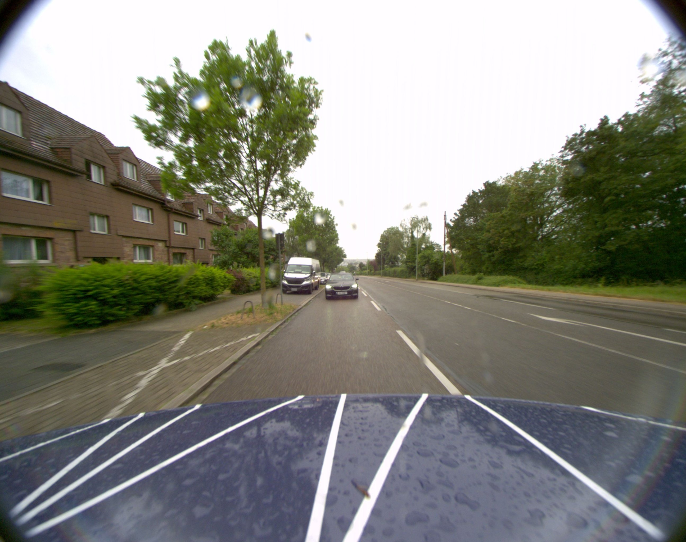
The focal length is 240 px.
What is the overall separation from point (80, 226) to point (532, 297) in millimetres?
24995

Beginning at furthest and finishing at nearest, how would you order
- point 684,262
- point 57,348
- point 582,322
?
point 684,262, point 582,322, point 57,348

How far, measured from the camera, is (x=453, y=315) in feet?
27.5

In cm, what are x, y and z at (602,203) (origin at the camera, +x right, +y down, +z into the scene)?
(2193, -599, 2045)

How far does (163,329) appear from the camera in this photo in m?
6.72

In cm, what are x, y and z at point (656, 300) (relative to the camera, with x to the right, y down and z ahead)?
(1342, 115, 1035)

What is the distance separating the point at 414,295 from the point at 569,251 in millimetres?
20356

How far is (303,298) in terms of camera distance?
14842 millimetres

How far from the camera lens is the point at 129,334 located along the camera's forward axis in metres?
6.14

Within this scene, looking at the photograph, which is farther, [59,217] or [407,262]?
[407,262]

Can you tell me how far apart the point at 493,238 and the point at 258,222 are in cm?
2945

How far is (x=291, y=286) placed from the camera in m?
15.8

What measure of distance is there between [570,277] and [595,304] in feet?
43.1

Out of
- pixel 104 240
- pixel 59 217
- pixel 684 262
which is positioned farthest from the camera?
pixel 684 262

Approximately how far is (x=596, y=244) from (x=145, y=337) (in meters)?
29.5

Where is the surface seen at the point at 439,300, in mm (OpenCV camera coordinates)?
(5003, 1385, 12597)

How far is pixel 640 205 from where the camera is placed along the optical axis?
16847 mm

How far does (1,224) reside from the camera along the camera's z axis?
31.1 ft

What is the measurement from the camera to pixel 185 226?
68.4 ft

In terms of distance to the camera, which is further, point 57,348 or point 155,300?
point 155,300

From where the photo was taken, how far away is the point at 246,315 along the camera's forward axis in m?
8.06

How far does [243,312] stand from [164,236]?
47.5 feet

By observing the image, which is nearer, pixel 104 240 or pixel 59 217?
pixel 59 217
